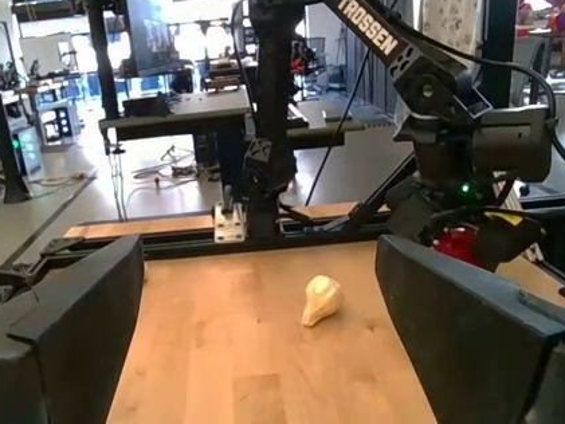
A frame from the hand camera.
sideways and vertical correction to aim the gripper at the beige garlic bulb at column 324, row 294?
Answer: It needs 10.9 cm right and 24.0 cm down.
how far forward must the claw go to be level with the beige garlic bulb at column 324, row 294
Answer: 34.5 cm.
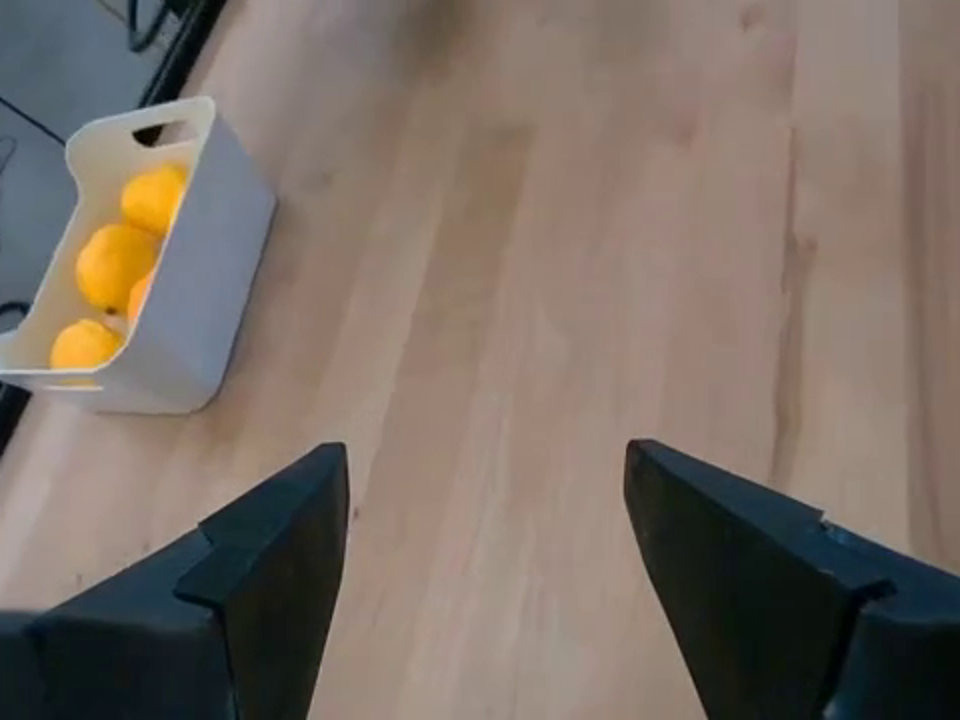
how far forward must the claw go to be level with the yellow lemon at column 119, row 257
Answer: 34.3 cm.
